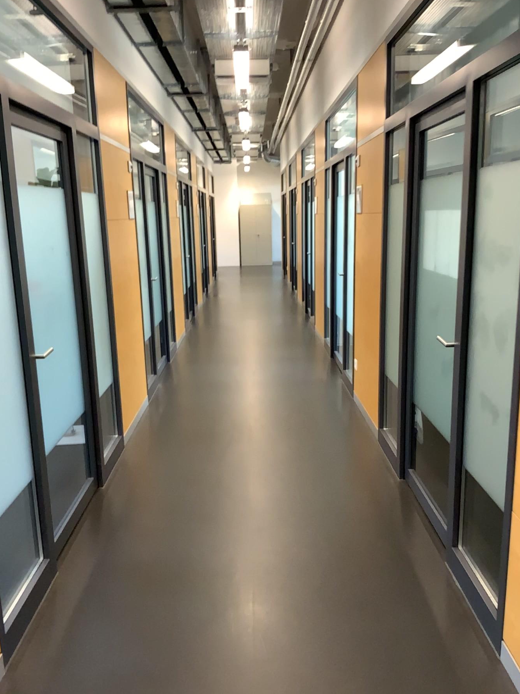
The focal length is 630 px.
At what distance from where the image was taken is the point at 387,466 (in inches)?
155

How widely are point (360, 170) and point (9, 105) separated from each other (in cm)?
269

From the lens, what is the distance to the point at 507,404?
222 cm

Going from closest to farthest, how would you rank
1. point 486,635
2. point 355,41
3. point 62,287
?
point 486,635 → point 62,287 → point 355,41

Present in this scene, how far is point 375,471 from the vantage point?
3873mm

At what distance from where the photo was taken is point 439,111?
284 cm

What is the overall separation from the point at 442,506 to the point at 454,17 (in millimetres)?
3150

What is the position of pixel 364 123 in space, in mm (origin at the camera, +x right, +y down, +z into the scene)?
(756, -1629, 4572)

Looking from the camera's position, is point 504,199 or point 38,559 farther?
point 38,559

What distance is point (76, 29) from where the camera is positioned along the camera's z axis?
3583mm

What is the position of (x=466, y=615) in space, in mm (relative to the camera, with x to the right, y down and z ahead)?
(817, 1063, 2484)

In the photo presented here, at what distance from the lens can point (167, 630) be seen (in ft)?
8.02

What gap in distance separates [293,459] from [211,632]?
1.77m

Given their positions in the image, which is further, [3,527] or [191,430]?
[191,430]

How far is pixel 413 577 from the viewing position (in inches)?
108

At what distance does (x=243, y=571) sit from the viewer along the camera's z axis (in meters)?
2.83

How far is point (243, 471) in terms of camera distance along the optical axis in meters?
3.93

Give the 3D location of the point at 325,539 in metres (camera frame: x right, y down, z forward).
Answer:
(0.32, 0.95, 3.09)

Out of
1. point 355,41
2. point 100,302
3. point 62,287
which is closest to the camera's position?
point 62,287

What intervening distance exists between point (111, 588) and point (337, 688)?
1.09 m

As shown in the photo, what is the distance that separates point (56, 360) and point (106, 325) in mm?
917

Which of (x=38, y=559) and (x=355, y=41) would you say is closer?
(x=38, y=559)

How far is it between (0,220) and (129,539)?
168 cm
